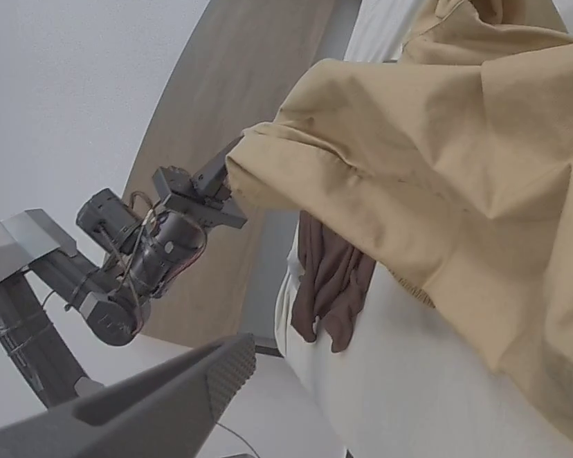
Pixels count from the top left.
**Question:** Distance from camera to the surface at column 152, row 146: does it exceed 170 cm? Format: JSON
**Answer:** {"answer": false}

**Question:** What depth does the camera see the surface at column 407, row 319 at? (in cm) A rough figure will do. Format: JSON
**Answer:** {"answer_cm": 35}

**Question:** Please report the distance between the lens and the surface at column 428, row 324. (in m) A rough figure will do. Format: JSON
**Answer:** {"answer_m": 0.32}

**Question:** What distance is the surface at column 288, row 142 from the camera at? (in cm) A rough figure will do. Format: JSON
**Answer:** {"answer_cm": 30}

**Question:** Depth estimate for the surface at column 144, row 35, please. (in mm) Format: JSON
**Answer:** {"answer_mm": 1051}

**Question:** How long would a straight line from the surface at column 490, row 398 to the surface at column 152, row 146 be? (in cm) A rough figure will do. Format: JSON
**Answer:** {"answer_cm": 103}

